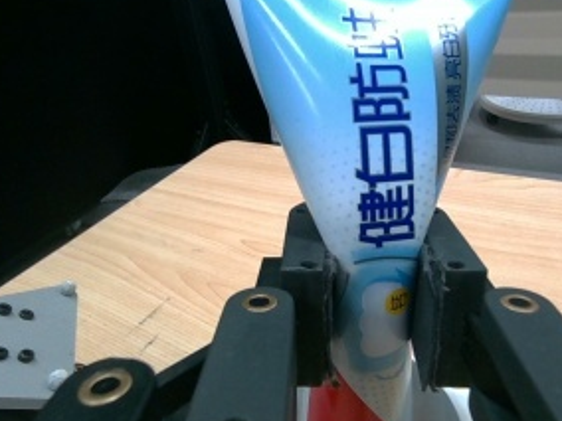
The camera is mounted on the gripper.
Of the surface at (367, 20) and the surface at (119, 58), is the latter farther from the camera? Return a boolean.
true
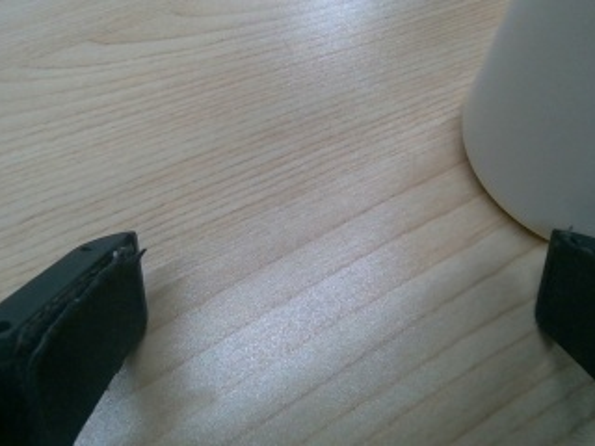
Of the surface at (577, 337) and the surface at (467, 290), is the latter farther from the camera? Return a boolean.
true
